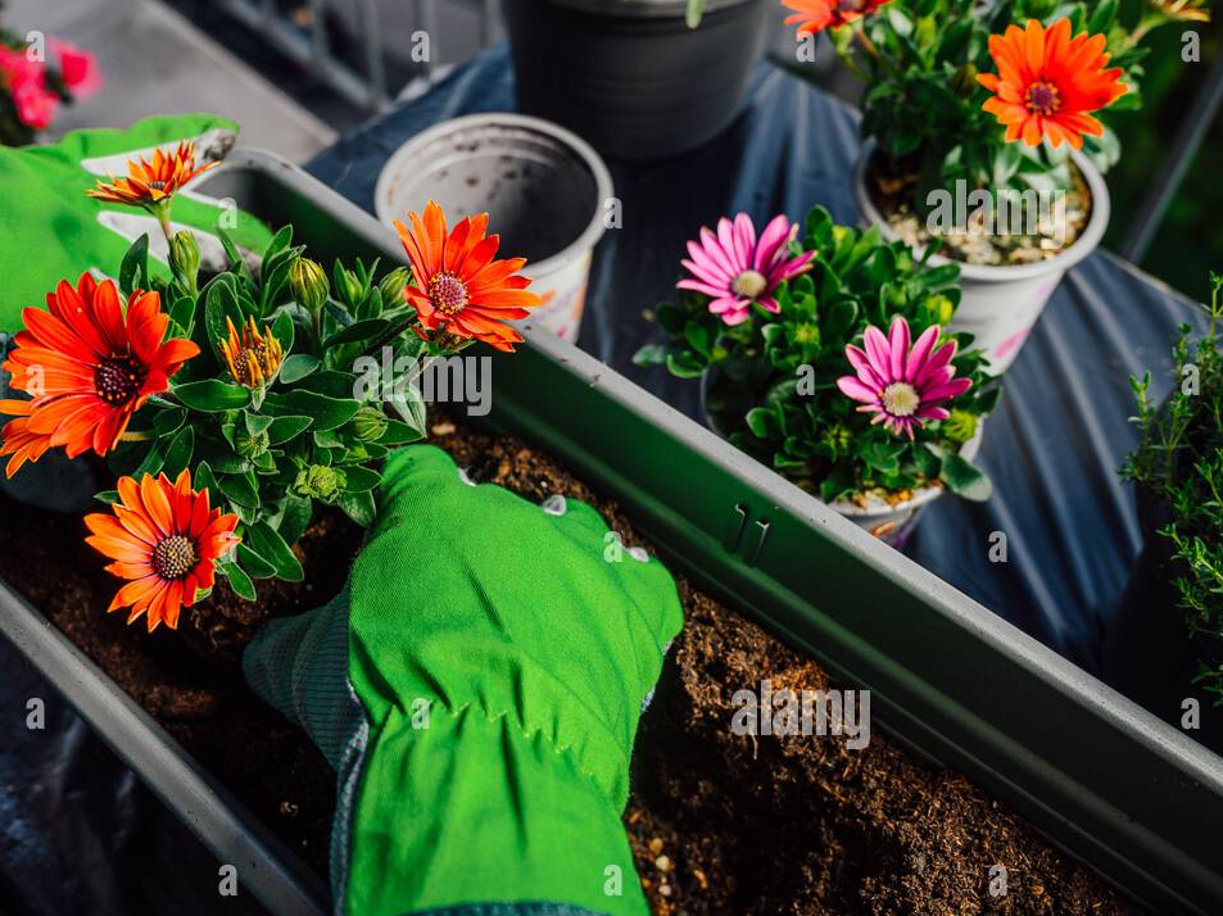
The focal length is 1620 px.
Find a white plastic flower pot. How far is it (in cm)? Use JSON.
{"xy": [874, 507], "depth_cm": 69.1}
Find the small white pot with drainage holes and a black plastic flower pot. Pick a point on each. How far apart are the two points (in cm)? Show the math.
Small white pot with drainage holes: pixel (515, 196), depth ≈ 84.6 cm
Black plastic flower pot: pixel (633, 39), depth ≈ 85.8 cm
Gap across the image ≈ 10.7 cm
Depth gap = 85.8 - 84.6 = 1.2 cm
Distance = √(gap across the image² + depth gap²) = √(10.7² + 1.2²) = 10.8 cm
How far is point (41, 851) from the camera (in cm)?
78.4
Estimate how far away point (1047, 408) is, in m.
0.837
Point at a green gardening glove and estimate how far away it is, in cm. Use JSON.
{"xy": [478, 710], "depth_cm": 60.3}
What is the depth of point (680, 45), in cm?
86.8
